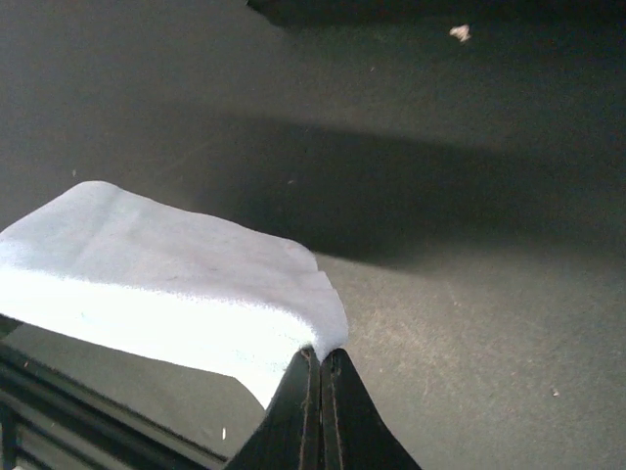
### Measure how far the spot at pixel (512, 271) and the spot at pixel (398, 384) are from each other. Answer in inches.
Around 2.7 in, point to point.

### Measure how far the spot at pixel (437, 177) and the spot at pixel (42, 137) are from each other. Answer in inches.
Around 8.9 in, point to point.

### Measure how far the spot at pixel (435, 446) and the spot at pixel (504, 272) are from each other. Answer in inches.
Around 3.3 in, point to point.

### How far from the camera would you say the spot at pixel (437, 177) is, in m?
About 0.146 m from the camera.

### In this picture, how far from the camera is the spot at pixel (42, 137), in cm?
Roughly 22.5 cm.

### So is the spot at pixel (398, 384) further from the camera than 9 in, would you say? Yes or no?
No

